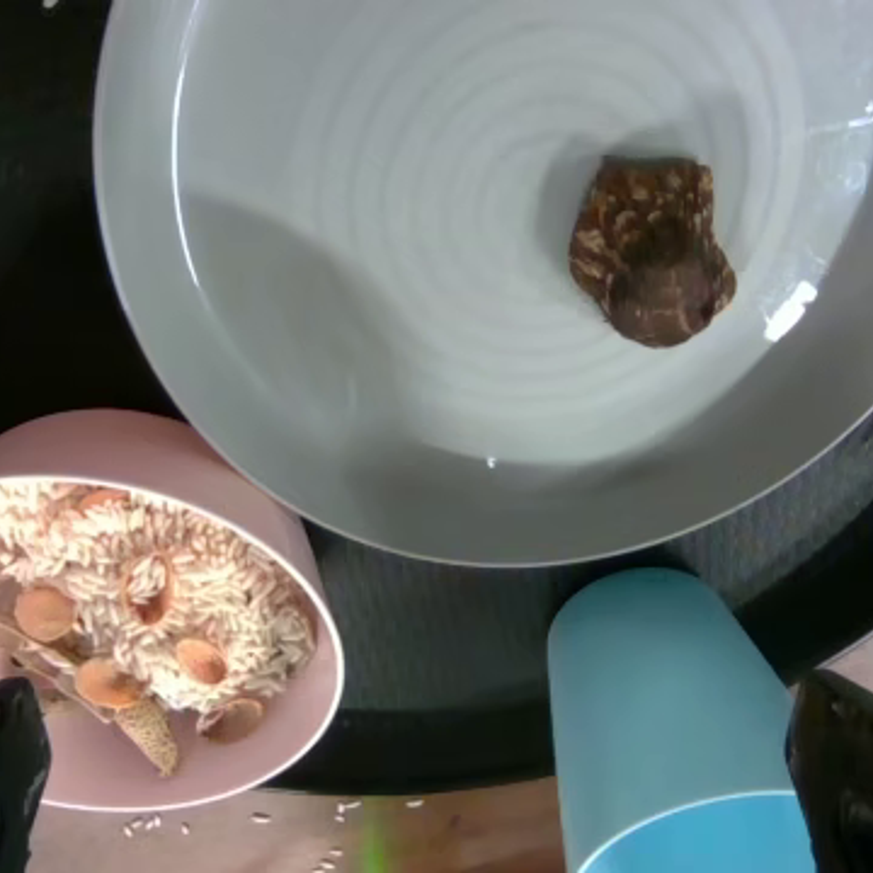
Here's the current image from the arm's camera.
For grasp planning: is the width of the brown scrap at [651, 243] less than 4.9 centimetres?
Yes
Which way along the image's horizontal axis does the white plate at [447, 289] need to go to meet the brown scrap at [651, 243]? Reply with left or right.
Right
